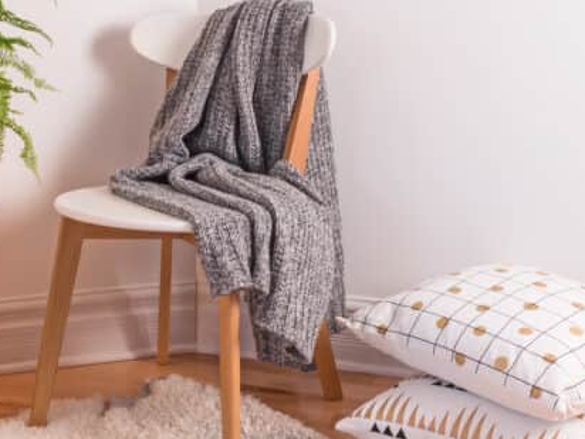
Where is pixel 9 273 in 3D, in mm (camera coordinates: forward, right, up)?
(2490, -621, -118)

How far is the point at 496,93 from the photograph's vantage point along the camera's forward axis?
2.44 metres

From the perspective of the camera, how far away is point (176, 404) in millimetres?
2217

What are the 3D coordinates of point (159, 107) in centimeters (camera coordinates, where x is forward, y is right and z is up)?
(251, -29, 24)

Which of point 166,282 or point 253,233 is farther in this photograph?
point 166,282

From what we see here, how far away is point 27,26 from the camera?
6.66 ft

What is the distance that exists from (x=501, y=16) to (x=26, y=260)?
1.12 metres

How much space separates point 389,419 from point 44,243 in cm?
93

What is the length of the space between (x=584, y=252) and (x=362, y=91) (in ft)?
1.84

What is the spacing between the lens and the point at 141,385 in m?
2.41

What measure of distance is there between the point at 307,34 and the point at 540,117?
52cm

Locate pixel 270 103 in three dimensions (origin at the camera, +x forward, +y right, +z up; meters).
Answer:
(2.26, -0.04, 0.22)

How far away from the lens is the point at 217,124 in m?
2.27

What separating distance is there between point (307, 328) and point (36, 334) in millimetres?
769

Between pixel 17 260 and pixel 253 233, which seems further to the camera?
pixel 17 260

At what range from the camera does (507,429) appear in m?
1.91

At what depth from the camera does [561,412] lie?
73.0 inches

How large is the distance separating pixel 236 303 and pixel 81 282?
2.54 ft

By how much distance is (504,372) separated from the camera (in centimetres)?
191

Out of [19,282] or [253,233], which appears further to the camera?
[19,282]

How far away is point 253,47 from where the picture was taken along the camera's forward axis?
228 cm
